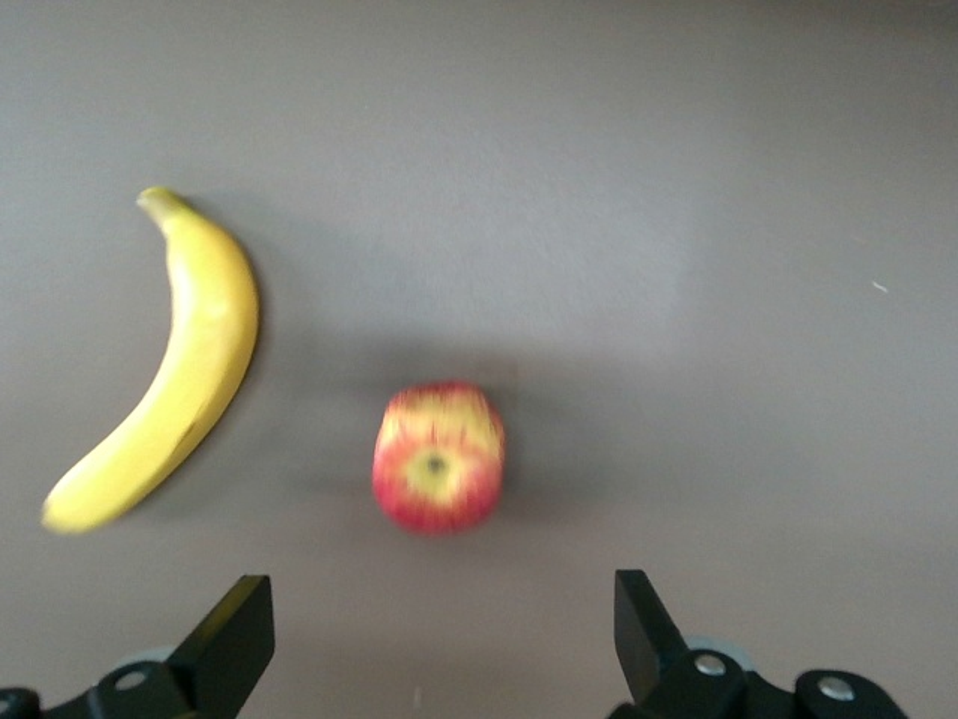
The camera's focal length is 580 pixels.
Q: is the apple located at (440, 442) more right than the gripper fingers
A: no
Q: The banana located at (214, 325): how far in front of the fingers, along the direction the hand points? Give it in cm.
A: 13.9 cm
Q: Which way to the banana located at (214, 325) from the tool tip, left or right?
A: left
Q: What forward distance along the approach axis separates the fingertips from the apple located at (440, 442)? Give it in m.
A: 0.124 m
